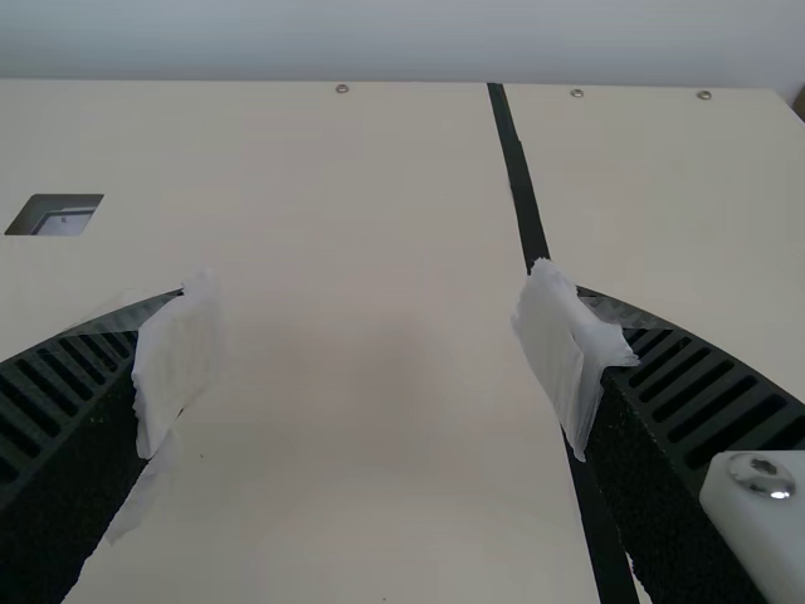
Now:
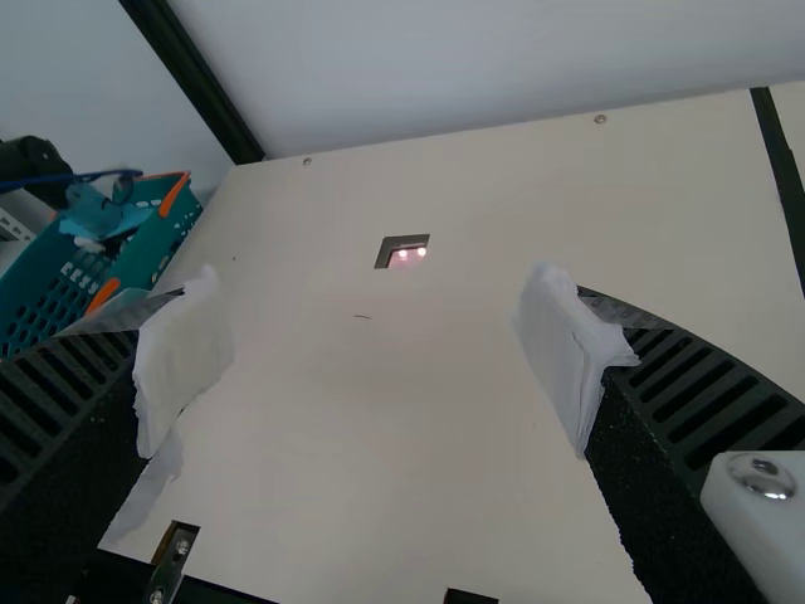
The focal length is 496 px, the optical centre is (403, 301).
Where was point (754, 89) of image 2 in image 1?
[490, 84]
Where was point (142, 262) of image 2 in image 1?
out of view
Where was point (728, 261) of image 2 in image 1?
[462, 246]
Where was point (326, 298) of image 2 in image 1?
out of view
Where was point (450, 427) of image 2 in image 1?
hidden
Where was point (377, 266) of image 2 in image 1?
[15, 232]
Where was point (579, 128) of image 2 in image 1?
[319, 98]
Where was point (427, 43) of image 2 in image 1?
out of view
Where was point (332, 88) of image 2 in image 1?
out of view
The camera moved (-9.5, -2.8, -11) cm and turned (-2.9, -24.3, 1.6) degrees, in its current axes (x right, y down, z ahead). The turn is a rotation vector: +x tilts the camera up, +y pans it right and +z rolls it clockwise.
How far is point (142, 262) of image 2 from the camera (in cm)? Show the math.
Match in image 1: out of view, so can't triangulate
Depth ~ 72.1 cm
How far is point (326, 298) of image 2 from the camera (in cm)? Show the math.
Match in image 1: out of view, so can't triangulate
Depth ~ 59.4 cm
